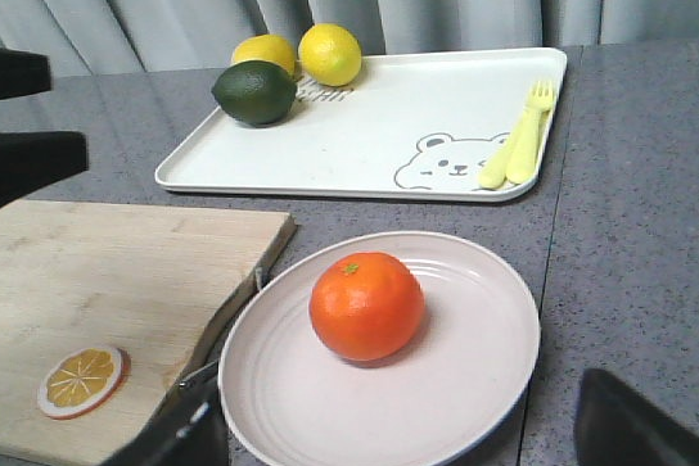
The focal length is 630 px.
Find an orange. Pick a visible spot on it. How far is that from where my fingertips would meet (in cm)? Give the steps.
Where the fingertips would meet: at (412, 424), depth ≈ 11.7 cm
Orange: at (366, 304), depth ≈ 36.9 cm
Ahead = object depth − fingertip depth = 36.9 − 11.7 = 25.2 cm
Right of the fingertips ≈ -2.0 cm
Down from the fingertips ≈ 0.0 cm
Total distance = √(ahead² + right² + down²) = √(25.2² + (-2.0)² + 0.0²) = 25.3 cm
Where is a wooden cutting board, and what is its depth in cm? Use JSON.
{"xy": [149, 281], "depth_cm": 49.0}
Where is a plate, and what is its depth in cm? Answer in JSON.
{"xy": [332, 420], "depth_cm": 37.0}
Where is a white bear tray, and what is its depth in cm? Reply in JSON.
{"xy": [413, 131], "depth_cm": 61.5}
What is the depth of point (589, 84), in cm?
62.5
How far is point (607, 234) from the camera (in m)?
0.454
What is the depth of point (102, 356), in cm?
42.8
